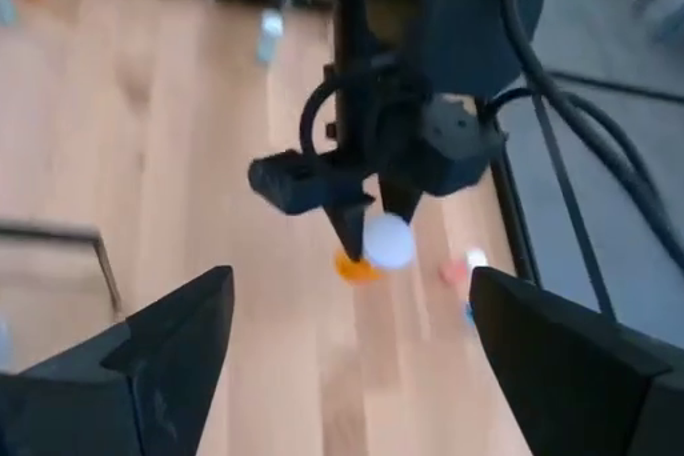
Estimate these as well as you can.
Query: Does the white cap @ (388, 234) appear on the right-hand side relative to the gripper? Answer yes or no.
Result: Yes
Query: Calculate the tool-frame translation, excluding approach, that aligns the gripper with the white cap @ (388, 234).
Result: 5.6 centimetres to the right / 7.5 centimetres down
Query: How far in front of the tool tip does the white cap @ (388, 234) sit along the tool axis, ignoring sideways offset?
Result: 21.9 centimetres
